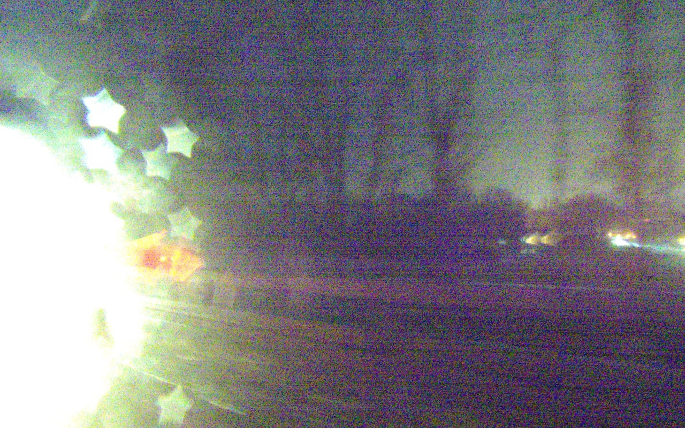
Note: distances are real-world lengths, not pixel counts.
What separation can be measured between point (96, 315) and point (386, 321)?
549 inches

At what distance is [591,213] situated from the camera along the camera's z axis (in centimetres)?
2536

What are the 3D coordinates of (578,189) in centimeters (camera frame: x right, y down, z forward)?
(1122, -110, 2300)

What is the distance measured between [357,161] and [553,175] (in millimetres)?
9387

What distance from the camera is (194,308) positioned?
53.7ft

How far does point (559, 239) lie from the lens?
1698cm

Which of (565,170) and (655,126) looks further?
(565,170)

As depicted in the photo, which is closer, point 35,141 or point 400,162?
point 35,141

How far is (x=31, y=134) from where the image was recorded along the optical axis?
1642cm

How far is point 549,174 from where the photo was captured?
686 inches

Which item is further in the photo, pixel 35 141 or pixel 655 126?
pixel 35 141

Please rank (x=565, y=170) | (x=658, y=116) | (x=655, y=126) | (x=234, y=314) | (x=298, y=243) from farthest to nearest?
(x=298, y=243) → (x=565, y=170) → (x=234, y=314) → (x=655, y=126) → (x=658, y=116)

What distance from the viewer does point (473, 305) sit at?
1349 inches

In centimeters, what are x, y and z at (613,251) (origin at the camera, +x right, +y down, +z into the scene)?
(499, 69, 890)

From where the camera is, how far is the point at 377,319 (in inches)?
849

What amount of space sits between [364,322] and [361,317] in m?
1.73

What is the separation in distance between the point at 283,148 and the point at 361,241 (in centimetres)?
637

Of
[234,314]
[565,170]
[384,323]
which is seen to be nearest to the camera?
[234,314]

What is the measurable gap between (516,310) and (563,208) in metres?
17.9

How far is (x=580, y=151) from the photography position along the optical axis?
9.93 metres

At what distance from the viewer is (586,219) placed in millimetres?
24460

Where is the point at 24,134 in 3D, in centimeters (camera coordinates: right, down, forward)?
(-1138, -277, 1634)

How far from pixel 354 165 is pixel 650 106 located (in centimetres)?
1586
